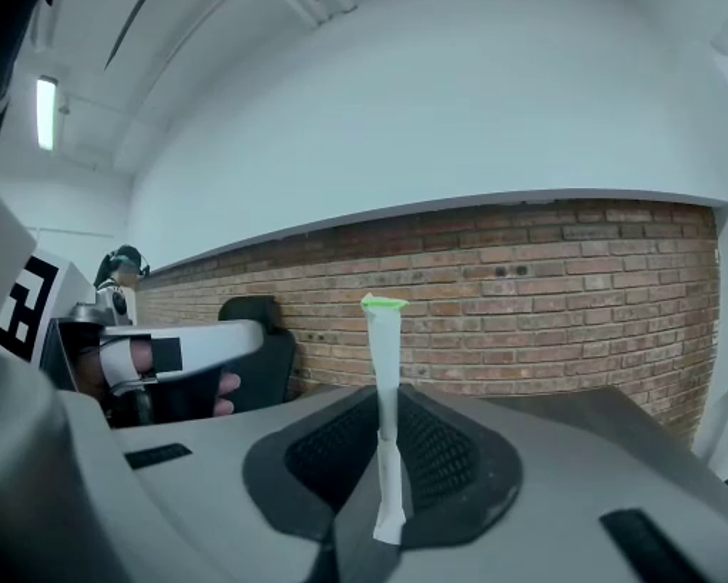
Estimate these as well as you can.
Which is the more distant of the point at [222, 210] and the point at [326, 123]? the point at [222, 210]
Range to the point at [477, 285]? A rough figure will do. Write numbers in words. six hundred twenty-three millimetres
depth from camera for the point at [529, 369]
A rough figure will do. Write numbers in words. five hundred fifty-eight millimetres
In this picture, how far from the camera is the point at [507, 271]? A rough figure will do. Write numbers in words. five hundred seventy-nine millimetres
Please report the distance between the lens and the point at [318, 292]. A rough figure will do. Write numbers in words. eight hundred eighty-three millimetres
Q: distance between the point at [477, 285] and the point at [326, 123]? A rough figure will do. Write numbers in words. eight hundred eleven millimetres
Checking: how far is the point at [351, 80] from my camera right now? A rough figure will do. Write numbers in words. six hundred thirty-nine millimetres
